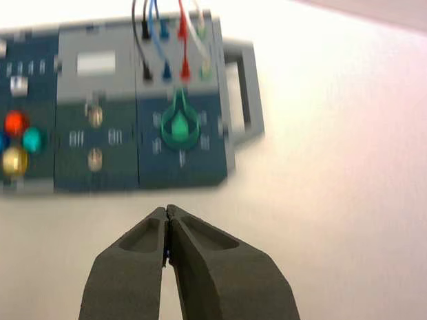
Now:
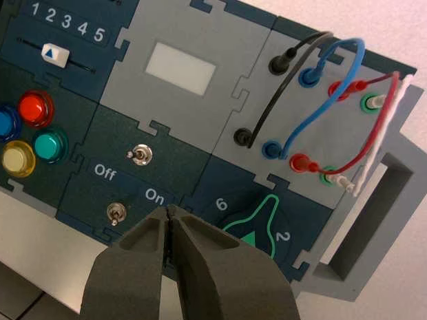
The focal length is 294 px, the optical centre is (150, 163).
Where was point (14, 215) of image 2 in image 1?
out of view
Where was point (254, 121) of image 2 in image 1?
hidden
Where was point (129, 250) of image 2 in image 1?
on the gripper
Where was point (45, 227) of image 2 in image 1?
out of view
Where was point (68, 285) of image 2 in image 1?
out of view
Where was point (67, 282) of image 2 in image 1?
out of view
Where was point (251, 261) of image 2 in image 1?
on the gripper
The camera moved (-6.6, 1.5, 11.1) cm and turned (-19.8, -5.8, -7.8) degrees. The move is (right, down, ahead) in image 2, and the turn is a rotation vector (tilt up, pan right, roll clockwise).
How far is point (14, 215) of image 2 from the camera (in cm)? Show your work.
In image 1: out of view, so can't triangulate
Depth by eye ≈ 35.7 cm
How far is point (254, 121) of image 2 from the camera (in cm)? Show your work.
In image 1: hidden, so can't triangulate
Depth by eye ≈ 21.6 cm
